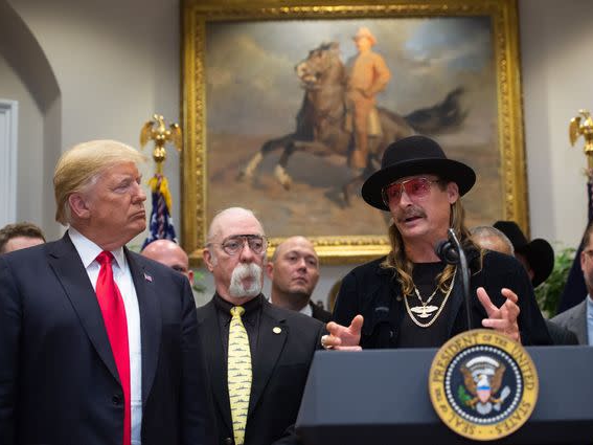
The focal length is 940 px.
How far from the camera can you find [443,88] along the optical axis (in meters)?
9.24

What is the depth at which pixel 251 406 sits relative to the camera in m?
3.92

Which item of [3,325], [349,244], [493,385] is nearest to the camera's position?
[493,385]

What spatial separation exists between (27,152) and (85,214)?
5807 mm

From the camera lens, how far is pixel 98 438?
3065mm

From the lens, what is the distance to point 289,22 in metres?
9.25

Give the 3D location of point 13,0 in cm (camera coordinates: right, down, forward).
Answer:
(-255, -200, 854)

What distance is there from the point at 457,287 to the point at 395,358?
3.90 feet

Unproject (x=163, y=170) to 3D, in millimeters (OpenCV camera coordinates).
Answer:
(-1266, -498, 9017)

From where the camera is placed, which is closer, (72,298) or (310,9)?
(72,298)

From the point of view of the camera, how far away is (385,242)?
29.5ft

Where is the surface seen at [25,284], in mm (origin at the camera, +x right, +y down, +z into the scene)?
(-905, 206, 3168)

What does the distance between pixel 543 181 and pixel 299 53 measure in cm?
267

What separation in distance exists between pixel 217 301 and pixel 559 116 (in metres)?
5.74

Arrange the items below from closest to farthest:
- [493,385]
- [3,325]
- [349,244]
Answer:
[493,385], [3,325], [349,244]

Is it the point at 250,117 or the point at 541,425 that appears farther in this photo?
the point at 250,117

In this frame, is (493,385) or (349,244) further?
(349,244)

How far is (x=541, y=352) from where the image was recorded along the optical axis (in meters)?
2.38

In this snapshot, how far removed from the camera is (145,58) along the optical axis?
30.1 ft

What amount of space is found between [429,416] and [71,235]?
5.44ft

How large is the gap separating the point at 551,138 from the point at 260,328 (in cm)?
572

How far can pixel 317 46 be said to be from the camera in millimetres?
9233

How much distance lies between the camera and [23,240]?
17.1ft
